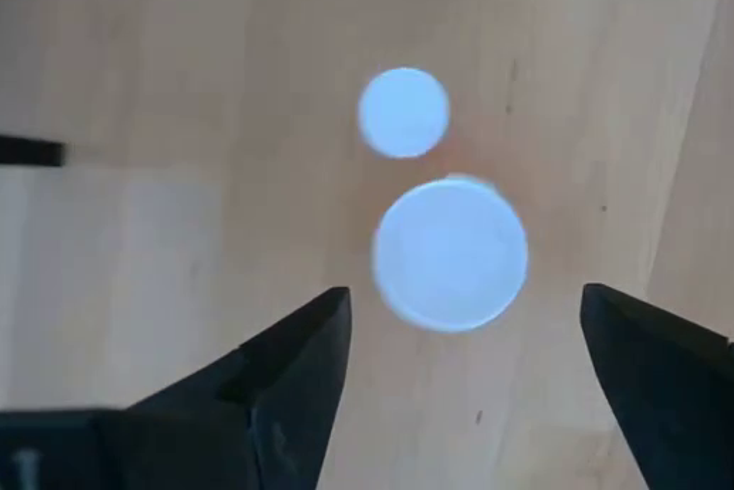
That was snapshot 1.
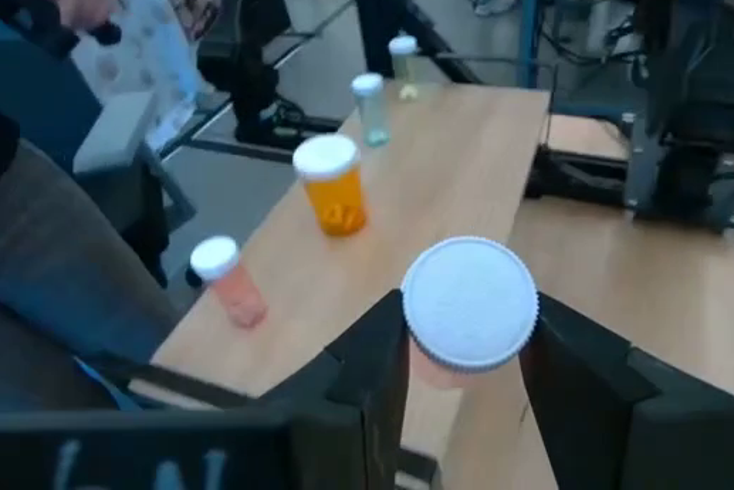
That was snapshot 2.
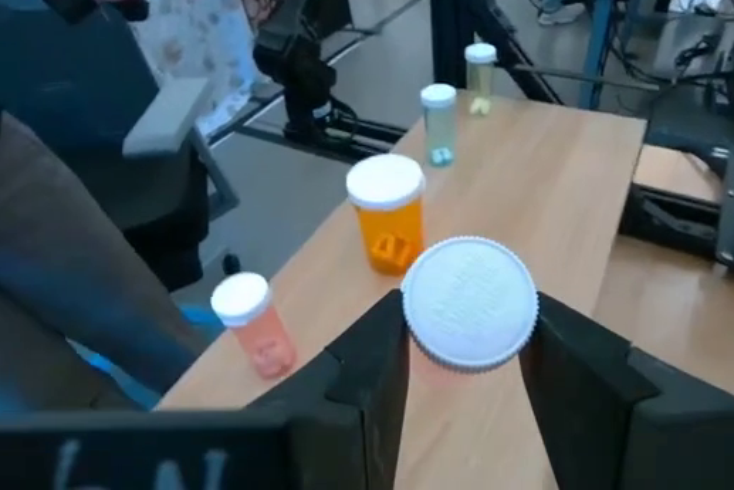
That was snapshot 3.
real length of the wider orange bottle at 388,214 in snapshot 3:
3.0 inches
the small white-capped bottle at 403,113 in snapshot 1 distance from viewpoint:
5.4 inches
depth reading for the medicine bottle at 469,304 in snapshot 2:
3.4 inches
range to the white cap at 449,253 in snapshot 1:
5.4 inches
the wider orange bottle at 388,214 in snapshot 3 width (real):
1.5 inches
